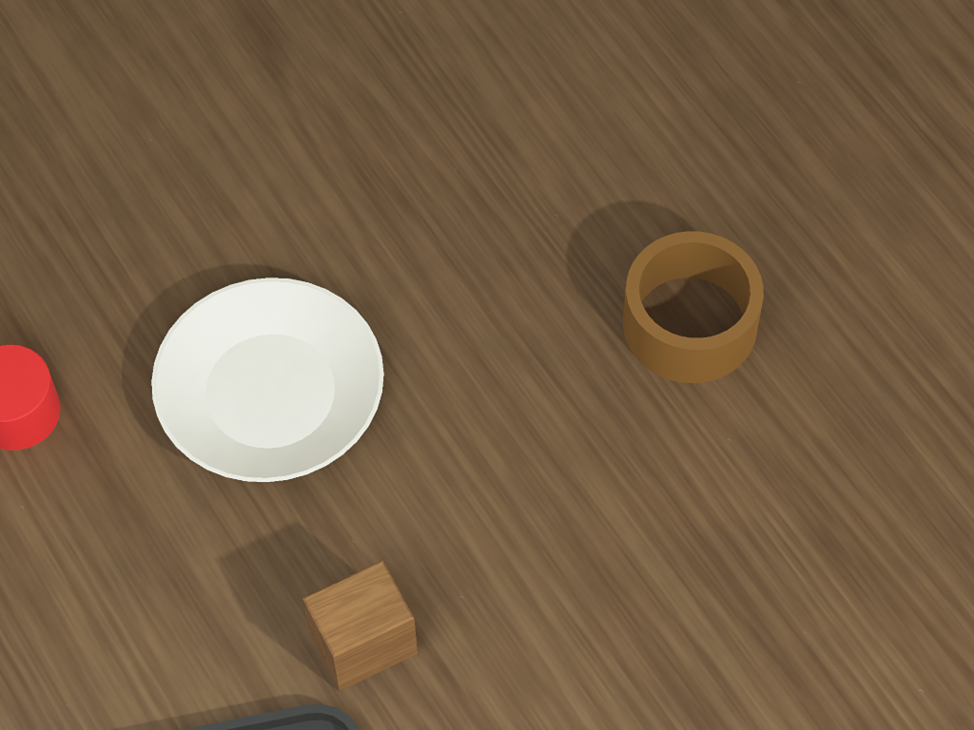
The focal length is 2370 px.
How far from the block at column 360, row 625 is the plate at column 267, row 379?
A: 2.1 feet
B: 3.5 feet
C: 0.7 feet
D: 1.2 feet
C
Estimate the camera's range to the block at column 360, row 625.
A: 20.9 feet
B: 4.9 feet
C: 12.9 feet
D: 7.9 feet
B
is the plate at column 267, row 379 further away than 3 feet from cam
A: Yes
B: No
A
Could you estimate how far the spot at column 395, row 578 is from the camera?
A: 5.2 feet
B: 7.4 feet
A
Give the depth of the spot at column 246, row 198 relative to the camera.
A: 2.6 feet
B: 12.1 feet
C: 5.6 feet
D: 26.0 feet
C
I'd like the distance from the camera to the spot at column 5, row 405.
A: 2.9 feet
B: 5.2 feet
B
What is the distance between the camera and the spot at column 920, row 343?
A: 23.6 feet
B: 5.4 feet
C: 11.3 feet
B
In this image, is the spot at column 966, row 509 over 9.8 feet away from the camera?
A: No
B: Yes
A
